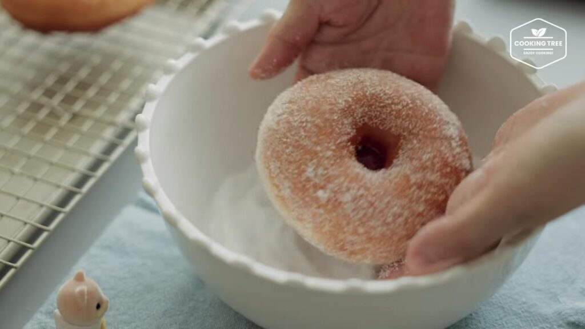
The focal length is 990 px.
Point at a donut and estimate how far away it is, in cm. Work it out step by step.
Pixel: (361, 161)
Edge pixels: (256, 153), (469, 170)
Apparent size = √((469 - 256)² + (170 - 153)²) = 214 px
Real size ≈ 9.2 cm
Depth = focal length · real size / apparent size = 990 · 9.2 / 214 = 42.6 cm
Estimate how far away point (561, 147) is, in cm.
33.9
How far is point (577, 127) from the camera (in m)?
0.34
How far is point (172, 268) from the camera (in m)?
0.46
